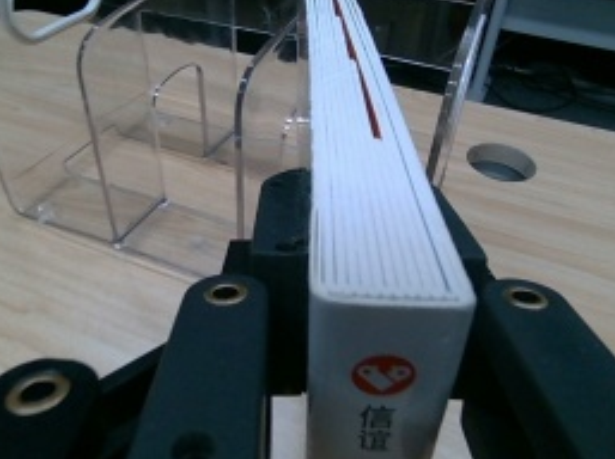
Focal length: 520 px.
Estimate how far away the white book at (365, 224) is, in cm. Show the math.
Real span ~ 1.9 cm
Opposite edges: (311, 225), (447, 223)
Span in the image = sqrt((447 - 311)**2 + (225 - 223)**2) = 136 px
Depth = focal length * real span / span in the image = 520 * 1.9 / 136 = 7.3 cm
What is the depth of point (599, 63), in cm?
184.7
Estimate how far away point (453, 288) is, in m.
0.06
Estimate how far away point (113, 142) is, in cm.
26.5
